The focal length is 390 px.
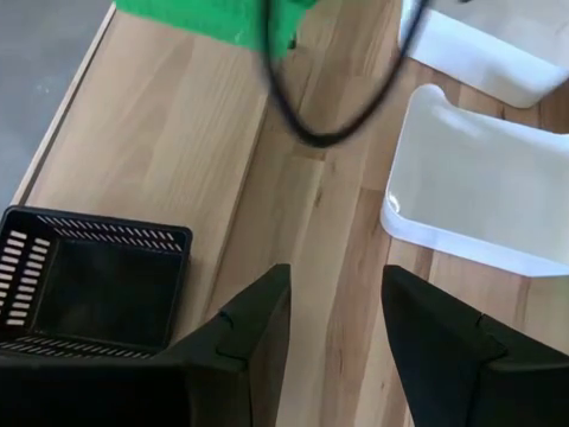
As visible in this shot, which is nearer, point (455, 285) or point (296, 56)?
point (455, 285)

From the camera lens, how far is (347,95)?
0.449 meters

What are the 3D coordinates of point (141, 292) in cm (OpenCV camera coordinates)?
(-13.2, 7.3, 36.3)

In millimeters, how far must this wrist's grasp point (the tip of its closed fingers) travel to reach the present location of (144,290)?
299

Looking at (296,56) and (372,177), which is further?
(296,56)

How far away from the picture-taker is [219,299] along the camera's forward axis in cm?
38.9

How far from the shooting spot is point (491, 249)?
1.056ft

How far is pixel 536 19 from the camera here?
17.96 inches

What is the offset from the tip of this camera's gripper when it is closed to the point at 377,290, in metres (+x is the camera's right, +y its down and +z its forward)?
(0.077, 0.057, 0.273)

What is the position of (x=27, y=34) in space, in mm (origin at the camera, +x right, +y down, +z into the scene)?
(-1012, -706, 1579)

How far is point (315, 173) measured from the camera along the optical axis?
42.3 cm

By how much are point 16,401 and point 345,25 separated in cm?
52.1

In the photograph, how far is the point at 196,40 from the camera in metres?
0.429

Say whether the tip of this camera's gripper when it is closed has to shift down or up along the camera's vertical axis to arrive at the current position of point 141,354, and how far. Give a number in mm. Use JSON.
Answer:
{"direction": "down", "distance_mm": 102}

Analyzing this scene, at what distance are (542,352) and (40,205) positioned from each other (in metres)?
0.426

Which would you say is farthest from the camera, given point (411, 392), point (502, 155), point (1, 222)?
point (502, 155)

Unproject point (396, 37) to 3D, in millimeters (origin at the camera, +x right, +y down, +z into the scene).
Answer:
(140, -220, 470)

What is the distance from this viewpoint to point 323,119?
442mm

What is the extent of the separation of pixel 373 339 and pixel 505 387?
1.105 ft

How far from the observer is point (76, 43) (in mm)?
1552

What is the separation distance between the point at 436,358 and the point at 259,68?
393 millimetres

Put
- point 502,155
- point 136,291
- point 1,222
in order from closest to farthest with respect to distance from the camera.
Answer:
point 1,222, point 136,291, point 502,155

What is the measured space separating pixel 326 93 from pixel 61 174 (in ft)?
0.970

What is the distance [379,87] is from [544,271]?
26.5cm

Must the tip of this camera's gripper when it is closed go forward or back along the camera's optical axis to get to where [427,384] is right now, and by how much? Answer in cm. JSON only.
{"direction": "back", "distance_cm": 3.3}

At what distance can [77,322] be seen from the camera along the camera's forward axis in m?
0.358
